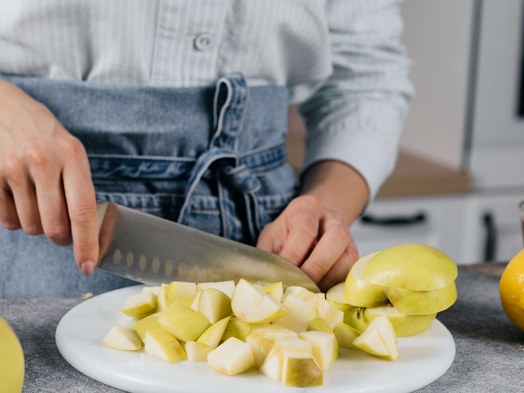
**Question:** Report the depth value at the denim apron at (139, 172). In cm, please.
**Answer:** Roughly 81.7 centimetres.

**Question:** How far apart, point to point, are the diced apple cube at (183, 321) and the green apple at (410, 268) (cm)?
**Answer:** Estimated: 17.4 centimetres.

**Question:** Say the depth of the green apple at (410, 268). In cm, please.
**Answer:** About 66.4 centimetres.

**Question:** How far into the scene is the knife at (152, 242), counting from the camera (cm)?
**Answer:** Roughly 76.4 centimetres.

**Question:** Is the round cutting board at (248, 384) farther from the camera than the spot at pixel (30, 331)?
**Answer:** No.

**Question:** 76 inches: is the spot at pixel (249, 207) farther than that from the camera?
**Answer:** No.

